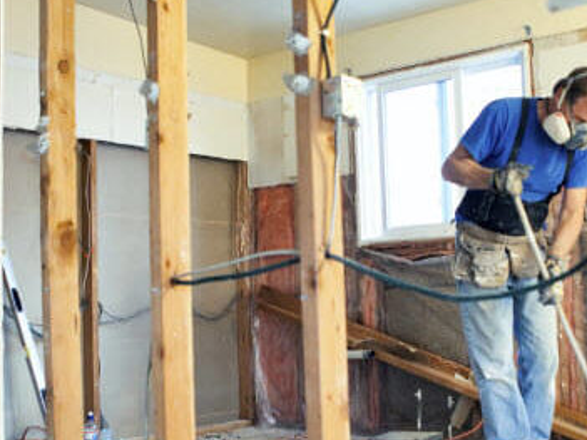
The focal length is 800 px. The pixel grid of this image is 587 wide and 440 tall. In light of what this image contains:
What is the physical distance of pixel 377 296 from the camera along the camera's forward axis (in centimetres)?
459

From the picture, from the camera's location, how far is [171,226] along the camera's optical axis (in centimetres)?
197

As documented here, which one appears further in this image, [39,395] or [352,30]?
[352,30]

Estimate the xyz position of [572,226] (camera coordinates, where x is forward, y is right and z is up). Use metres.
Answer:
(2.82, 1.00, -0.02)

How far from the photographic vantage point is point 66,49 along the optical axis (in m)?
2.24

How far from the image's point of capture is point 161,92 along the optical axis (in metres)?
1.98

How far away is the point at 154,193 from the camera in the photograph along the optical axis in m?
1.96

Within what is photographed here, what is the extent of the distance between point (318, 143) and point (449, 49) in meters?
2.90

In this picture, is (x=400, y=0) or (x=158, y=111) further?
(x=400, y=0)

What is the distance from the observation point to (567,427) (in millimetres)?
3570

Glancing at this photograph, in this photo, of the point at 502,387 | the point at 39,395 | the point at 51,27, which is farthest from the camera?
the point at 39,395

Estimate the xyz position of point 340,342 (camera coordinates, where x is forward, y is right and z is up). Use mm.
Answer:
(1746, 104, -268)

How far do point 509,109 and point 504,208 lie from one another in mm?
345

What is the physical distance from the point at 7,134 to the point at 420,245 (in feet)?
7.40

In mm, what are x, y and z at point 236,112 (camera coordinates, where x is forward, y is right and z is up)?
(5330, -372, 709)

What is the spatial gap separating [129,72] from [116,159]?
53cm

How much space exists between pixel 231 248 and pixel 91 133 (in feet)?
4.08

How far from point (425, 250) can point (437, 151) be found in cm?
60

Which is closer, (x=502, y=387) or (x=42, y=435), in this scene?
(x=502, y=387)

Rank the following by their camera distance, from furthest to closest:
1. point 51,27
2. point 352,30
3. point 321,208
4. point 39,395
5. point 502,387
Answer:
point 352,30 > point 39,395 > point 502,387 > point 51,27 > point 321,208

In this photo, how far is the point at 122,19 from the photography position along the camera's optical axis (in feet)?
15.6

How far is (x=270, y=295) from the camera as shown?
5047 mm

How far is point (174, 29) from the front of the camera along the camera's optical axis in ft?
6.69
